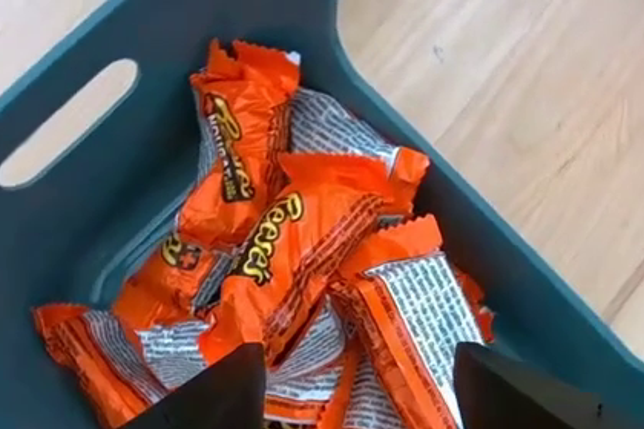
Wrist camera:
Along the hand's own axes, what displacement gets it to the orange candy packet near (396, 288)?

0.012 m right / 0.007 m up / 0.030 m forward

